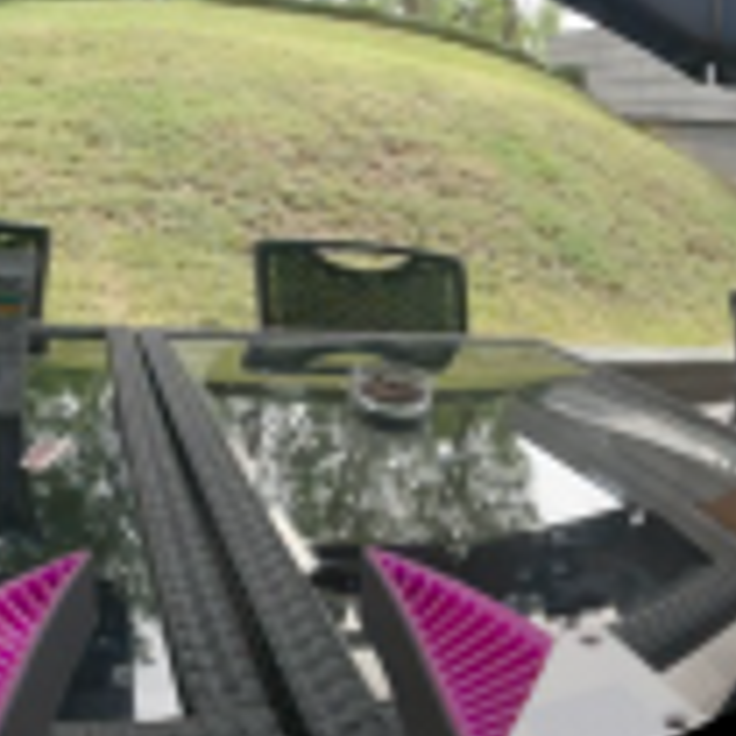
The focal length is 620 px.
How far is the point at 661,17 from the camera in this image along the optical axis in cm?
242.0

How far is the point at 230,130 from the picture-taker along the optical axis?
3.84m

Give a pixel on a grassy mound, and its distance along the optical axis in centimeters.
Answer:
(130,130), 354.7 centimeters

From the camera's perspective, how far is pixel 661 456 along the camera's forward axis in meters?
0.70

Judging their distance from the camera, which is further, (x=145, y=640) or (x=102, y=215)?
(x=102, y=215)

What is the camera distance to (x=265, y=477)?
52.4cm

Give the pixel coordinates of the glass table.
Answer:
[555, 470]

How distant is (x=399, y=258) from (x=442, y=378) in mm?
472

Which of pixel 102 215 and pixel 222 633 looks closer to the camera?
pixel 222 633

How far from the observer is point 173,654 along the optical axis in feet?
0.96

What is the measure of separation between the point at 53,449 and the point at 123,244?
290.7cm

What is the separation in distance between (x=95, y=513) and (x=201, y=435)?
0.16m

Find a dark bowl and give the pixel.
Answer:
[392,385]

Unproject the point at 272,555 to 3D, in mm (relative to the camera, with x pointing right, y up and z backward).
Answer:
(-58, -124, -395)

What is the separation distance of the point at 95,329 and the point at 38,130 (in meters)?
3.22

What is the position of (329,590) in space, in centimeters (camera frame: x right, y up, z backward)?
(-1.9, -14.3, -38.2)

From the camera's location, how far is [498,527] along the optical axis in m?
0.50

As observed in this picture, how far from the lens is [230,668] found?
0.29 m

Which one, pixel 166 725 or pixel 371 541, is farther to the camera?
pixel 371 541

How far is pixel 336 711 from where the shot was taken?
269mm
